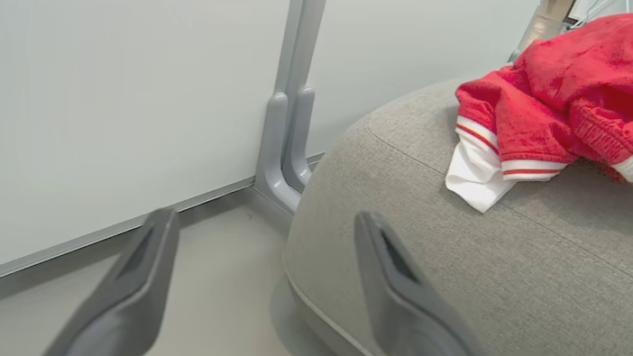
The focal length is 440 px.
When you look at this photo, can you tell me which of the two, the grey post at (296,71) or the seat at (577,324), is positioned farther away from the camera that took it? The grey post.
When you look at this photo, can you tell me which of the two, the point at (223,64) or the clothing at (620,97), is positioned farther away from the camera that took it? The point at (223,64).
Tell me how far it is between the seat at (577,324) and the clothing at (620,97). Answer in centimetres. 16.9 centimetres.
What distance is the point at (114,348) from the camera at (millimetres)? 67 millimetres.
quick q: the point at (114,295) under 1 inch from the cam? No.
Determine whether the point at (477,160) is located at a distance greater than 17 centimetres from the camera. Yes.
